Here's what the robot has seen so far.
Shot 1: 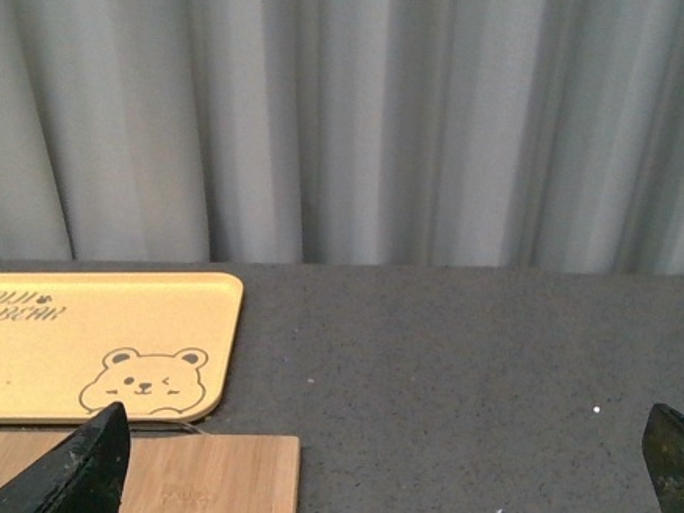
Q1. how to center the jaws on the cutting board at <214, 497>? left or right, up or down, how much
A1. 8.1 centimetres left and 26.6 centimetres down

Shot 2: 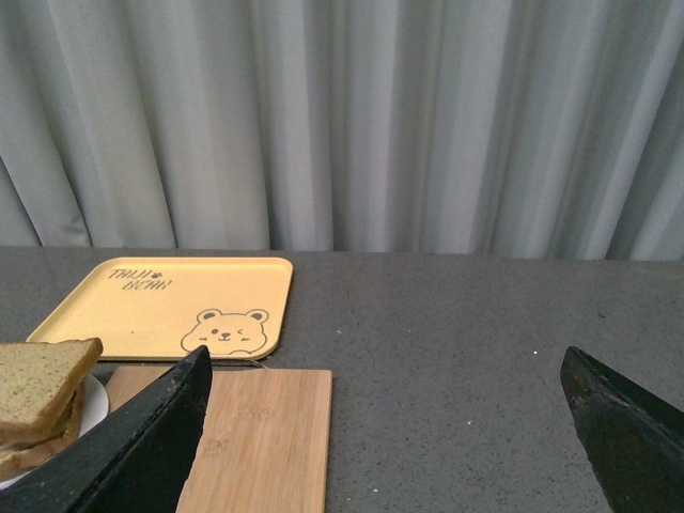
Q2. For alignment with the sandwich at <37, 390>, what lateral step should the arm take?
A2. 26.7 centimetres left

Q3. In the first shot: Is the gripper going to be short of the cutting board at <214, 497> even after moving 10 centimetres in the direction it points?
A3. Yes

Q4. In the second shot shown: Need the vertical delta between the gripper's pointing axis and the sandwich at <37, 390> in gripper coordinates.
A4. 20.4 centimetres down

